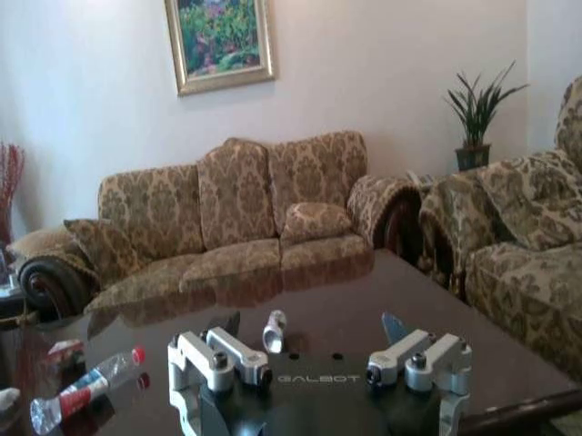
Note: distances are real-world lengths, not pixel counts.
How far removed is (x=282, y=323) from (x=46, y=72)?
8.823 feet

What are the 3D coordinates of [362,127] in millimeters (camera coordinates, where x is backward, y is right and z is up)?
(-2452, 568, 592)

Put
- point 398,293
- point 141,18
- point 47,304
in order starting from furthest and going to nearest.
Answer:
1. point 141,18
2. point 47,304
3. point 398,293

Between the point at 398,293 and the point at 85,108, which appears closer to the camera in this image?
the point at 398,293

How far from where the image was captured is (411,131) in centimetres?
247.5

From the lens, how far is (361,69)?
2.412 m

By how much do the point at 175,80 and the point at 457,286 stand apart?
87.86 inches

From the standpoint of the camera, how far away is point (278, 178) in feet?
7.188

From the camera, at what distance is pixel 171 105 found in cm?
238.1

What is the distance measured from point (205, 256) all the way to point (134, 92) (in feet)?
4.108

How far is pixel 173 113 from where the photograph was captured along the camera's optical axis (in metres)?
2.386

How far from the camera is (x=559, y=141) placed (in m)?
1.291

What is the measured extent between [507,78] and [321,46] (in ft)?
5.340

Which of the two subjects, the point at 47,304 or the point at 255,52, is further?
the point at 255,52

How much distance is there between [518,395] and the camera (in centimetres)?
49.3

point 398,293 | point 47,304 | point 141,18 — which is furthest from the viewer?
point 141,18

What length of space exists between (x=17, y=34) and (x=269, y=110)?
196.2 centimetres

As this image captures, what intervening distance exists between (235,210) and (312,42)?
119.3cm

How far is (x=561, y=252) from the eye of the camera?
103.2 centimetres

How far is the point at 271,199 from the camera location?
7.189 feet

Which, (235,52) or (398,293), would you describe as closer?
(398,293)

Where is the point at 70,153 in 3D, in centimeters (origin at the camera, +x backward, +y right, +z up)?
(-236.9, -179.9, 42.2)

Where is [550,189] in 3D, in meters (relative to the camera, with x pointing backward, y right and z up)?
(-1.186, 1.036, 0.101)
